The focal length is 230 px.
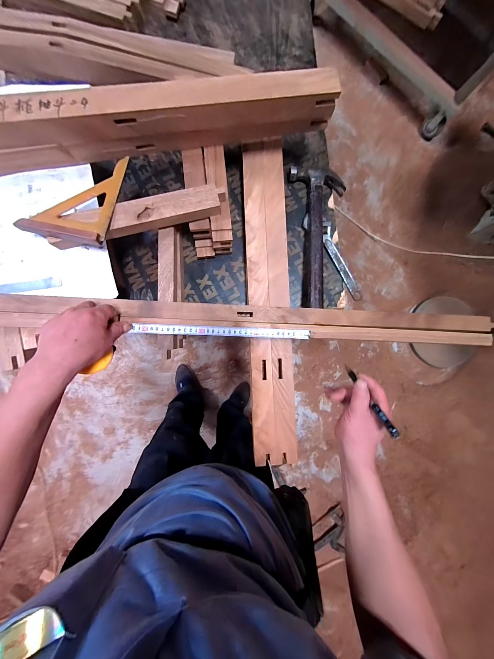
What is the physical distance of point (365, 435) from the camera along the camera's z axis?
332 mm

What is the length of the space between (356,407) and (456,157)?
183.0 centimetres

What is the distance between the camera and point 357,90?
4.399 feet

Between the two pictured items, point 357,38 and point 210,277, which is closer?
point 210,277

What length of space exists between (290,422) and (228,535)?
24.1 cm

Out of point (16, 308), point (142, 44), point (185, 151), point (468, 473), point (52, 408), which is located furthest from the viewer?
point (468, 473)

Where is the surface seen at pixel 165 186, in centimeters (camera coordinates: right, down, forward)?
(-19.8, -34.7, 55.9)

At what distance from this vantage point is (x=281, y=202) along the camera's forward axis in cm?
51.7

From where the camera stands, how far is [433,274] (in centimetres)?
128.8

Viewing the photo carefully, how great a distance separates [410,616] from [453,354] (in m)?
1.375

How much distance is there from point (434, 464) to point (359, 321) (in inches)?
51.32

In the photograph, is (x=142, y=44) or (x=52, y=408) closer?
(x=52, y=408)

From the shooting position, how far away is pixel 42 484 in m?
1.174

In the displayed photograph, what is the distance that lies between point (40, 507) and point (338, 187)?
194.5 cm

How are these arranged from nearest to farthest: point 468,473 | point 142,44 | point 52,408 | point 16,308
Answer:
point 52,408, point 16,308, point 142,44, point 468,473

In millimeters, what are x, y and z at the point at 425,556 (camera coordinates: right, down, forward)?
(943, 1195, 1215)

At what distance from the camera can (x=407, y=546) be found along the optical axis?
48.87 inches

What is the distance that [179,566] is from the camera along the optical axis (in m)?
0.232

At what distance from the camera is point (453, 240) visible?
1.309 m

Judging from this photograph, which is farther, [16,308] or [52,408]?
[16,308]

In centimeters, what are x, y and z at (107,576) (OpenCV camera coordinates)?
(-13.8, 24.5, 22.8)

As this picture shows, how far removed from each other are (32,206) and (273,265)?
0.481 metres

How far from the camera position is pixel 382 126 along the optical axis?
137.7 cm
